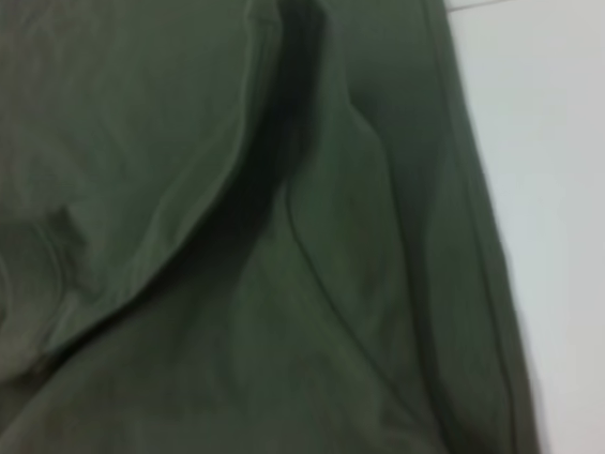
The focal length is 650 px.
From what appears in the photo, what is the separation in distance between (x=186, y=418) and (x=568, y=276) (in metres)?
0.146

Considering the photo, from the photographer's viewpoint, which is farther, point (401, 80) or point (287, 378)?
point (401, 80)

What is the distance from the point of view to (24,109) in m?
0.378

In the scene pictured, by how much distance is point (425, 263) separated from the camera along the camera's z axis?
0.809 ft

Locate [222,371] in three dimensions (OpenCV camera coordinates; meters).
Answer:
(-0.031, 0.055, 0.248)

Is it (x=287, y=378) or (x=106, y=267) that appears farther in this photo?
(x=106, y=267)

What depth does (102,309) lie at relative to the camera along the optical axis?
268mm

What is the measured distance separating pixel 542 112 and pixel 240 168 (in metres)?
0.125

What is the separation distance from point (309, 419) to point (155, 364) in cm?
6.7

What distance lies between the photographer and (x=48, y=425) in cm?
25.4

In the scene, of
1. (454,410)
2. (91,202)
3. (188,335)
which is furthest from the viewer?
(91,202)

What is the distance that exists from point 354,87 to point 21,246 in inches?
6.71

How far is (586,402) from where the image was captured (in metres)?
0.205

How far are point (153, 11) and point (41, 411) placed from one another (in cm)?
23.9

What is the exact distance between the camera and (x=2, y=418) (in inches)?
10.54

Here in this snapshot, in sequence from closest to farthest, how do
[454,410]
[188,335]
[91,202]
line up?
[454,410], [188,335], [91,202]

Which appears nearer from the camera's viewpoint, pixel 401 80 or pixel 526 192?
pixel 526 192

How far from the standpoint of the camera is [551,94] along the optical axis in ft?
0.877

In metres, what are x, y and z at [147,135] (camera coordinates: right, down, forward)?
(-0.080, -0.047, 0.334)

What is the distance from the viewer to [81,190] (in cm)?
32.9

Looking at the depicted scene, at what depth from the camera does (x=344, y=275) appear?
0.249 metres

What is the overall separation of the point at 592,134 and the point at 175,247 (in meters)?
0.171

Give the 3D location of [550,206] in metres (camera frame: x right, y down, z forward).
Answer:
(0.092, -0.008, 0.243)
